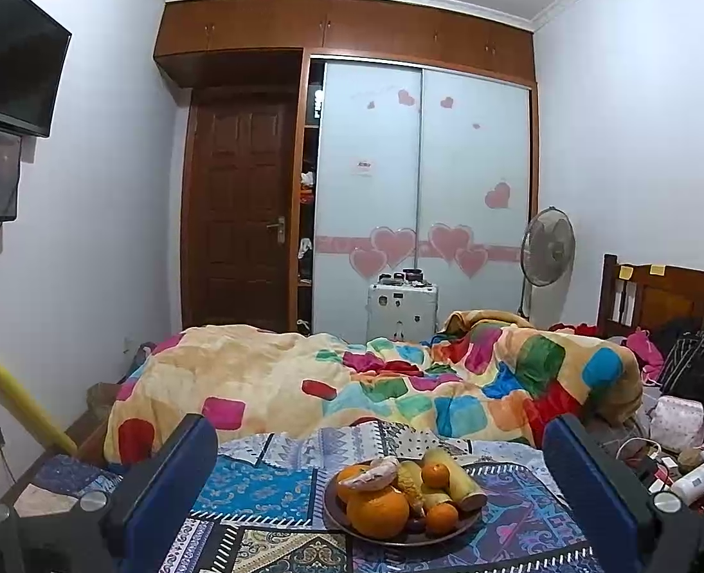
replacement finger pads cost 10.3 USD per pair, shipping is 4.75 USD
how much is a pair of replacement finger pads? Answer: 10.3 USD
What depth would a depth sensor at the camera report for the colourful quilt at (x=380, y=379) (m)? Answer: Approximately 1.02 metres.
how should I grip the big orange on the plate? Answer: gently, around its sides
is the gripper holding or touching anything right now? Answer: No, the jaws are open with nothing held between them.
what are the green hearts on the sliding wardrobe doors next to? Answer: The hearts on the wardrobe doors are pink, not green.
